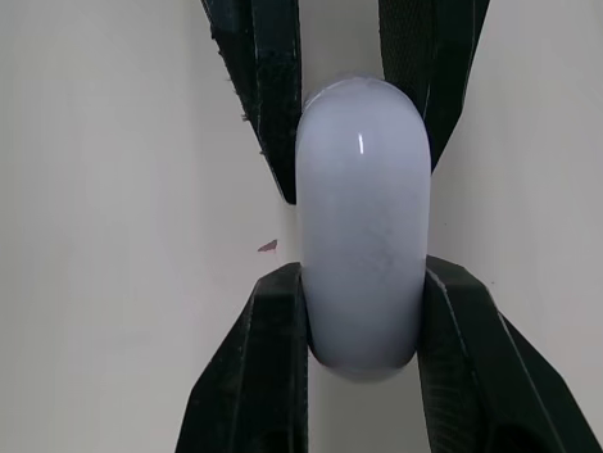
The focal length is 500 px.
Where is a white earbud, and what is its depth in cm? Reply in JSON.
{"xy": [363, 158], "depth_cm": 7.4}
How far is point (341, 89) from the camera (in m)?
0.080
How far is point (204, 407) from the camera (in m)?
0.063
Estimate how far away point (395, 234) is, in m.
0.077
